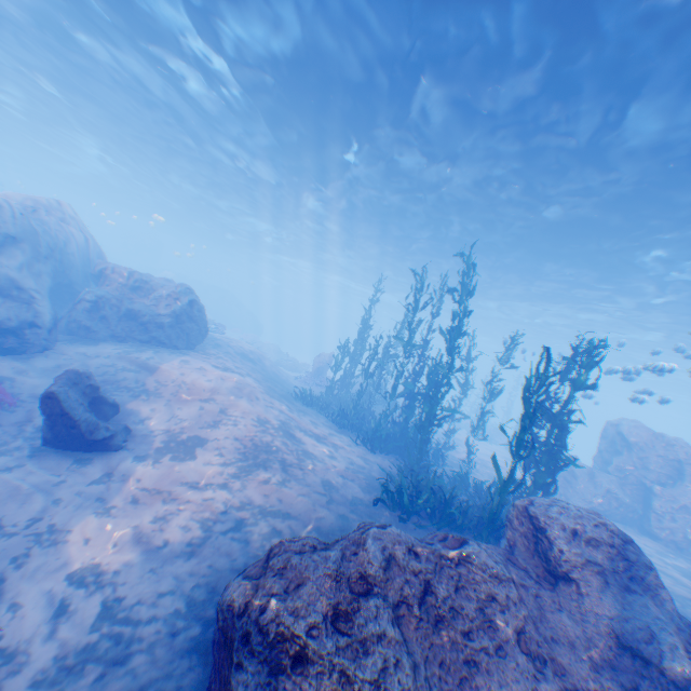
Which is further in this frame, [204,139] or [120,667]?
[204,139]

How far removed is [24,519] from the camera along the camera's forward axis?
597cm

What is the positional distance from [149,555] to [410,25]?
14.5m

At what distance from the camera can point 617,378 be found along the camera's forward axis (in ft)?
162

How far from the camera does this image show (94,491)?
266 inches

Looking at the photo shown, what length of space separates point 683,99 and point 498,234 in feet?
35.8

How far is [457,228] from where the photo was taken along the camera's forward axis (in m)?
21.4

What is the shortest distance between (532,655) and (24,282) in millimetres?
16252

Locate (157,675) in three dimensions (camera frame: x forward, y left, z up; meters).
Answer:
(4.31, 2.35, -4.11)

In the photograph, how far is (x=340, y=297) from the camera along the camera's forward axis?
6241 cm

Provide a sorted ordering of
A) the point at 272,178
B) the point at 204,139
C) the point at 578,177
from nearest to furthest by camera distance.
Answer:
the point at 578,177 < the point at 204,139 < the point at 272,178

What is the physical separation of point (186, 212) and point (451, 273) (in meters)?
31.1

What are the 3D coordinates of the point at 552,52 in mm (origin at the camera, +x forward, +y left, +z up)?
(9516, -5695, 8073)

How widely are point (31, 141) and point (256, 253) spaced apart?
2478 cm

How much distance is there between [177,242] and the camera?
211 feet

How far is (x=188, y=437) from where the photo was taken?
889cm

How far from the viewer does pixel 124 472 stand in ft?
24.2

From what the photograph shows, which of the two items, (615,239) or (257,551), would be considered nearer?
(257,551)

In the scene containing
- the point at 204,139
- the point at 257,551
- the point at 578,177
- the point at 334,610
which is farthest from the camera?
the point at 204,139

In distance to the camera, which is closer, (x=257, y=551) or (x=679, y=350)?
(x=257, y=551)

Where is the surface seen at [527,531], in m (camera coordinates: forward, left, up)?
(5.89, -3.10, -3.18)

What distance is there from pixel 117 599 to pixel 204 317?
42.5ft

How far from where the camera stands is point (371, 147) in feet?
53.8
